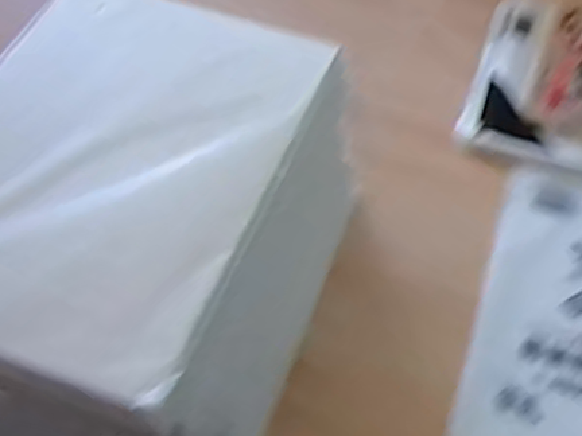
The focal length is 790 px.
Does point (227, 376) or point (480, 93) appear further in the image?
point (480, 93)

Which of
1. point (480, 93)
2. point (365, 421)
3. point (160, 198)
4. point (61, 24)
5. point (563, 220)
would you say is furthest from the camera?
point (480, 93)

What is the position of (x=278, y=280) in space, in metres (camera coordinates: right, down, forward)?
(-0.008, 0.041, 0.514)

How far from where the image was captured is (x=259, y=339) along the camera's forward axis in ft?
1.628

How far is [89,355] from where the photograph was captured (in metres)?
0.377

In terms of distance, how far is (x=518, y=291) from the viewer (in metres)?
0.643

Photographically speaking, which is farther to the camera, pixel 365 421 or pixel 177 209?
pixel 365 421

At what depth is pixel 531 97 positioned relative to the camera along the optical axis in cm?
74.4

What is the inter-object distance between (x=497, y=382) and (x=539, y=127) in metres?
0.261

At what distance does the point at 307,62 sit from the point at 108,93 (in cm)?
12.2

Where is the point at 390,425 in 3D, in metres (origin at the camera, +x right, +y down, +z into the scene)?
(0.074, 0.156, 0.589)

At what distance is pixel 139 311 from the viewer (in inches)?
15.39

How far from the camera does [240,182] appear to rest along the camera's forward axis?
43.9cm

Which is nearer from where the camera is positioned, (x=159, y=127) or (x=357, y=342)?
(x=159, y=127)

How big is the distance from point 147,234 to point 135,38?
15.1cm

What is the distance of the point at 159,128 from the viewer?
467 mm

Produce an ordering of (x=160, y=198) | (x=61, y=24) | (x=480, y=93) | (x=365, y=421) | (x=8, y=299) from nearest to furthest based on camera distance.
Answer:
(x=8, y=299) < (x=160, y=198) < (x=61, y=24) < (x=365, y=421) < (x=480, y=93)

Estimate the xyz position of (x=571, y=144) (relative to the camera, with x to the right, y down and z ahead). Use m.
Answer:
(0.262, -0.069, 0.719)

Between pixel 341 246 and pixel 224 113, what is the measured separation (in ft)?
0.729

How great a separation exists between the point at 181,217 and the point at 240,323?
0.234 feet

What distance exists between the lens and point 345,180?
0.665m

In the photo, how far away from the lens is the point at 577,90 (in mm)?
746

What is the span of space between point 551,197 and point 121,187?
420mm
